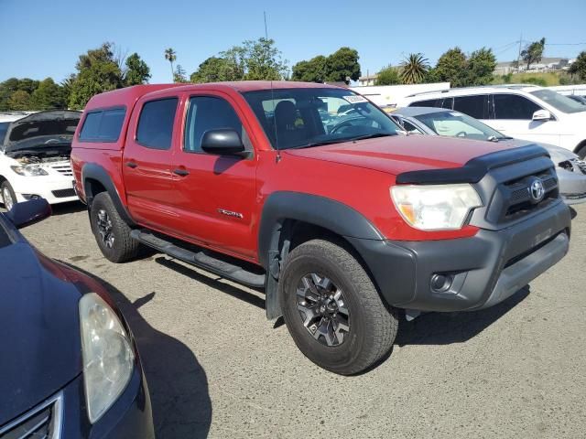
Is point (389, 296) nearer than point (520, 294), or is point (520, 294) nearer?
point (389, 296)

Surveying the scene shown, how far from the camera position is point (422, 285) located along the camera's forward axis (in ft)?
7.97

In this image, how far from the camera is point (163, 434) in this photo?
8.21 feet

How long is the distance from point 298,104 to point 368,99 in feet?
3.29

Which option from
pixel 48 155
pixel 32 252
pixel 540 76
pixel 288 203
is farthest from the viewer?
pixel 540 76

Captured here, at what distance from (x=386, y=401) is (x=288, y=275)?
96 cm

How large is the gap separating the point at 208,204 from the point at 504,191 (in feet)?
7.07

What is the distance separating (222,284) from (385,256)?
2481 mm

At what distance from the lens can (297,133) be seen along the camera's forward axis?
11.2 ft

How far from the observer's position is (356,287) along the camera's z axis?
2.64m

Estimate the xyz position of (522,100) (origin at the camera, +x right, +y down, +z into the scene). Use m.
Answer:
(4.03, -2.10, 8.11)

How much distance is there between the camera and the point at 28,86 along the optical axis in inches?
2613

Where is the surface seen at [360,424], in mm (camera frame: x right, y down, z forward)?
(365, 1115, 2504)

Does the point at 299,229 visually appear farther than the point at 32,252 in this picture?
Yes

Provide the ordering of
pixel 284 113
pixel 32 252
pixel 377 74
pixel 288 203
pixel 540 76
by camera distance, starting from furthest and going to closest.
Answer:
pixel 377 74
pixel 540 76
pixel 284 113
pixel 288 203
pixel 32 252

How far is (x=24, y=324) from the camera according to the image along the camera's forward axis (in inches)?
69.9

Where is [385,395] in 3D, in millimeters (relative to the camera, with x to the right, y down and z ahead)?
(550, 1044, 2734)

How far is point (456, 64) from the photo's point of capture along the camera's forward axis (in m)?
59.0

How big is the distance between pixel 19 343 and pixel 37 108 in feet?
200

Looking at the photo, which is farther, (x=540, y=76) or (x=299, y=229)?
(x=540, y=76)

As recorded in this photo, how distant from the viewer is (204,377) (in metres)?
3.03

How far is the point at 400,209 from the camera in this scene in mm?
2473

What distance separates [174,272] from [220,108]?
2.13m
